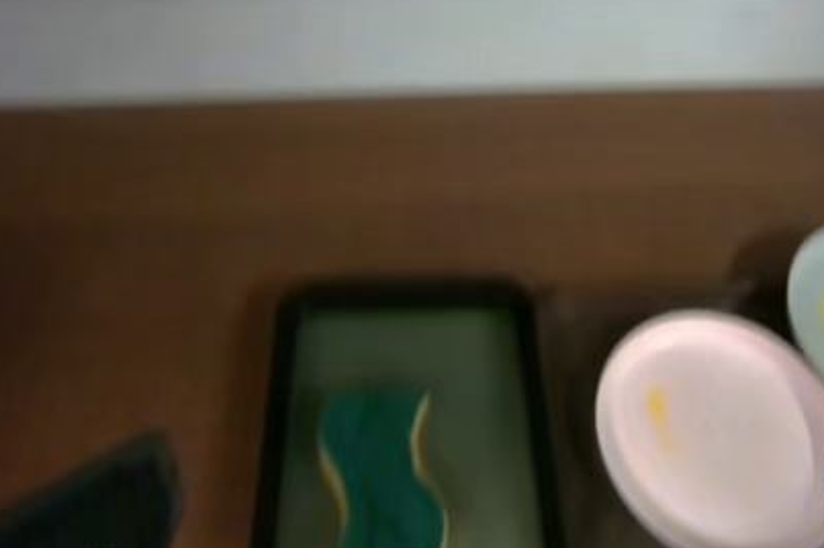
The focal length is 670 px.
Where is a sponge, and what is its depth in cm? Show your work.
Location: (371, 424)
Opposite edges: (332, 488), (428, 482)
Span in the image = sqrt((428 - 332)**2 + (488 - 482)**2) = 96 px
Actual span ~ 5.9 cm
Distance = focal length * actual span / span in the image = 670 * 5.9 / 96 = 41.2 cm
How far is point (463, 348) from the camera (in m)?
0.511
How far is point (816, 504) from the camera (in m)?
0.461
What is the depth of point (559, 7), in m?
0.664
